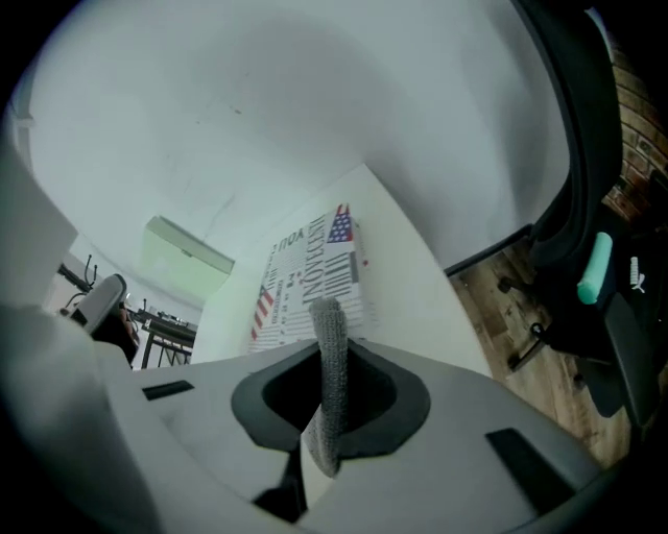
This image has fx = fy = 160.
**Farther one, the grey cloth at <333, 361> or the book at <308, 284>?**
The book.

**Please report the distance between the lens and the surface at <303, 137>.**
~10.3 inches.

**Which has the lower depth value, the surface at <451, 314> or the surface at <221, 344>?**
The surface at <451, 314>.

**Estimate depth: the surface at <341, 229>.**
~7.1 inches.

**Tell me the distance from the viewpoint to the surface at <406, 357>.**
~3.0 inches.

**Looking at this photo, is the surface at <316, 272> or the surface at <409, 131> farther from where the picture was taken?**
The surface at <409, 131>.

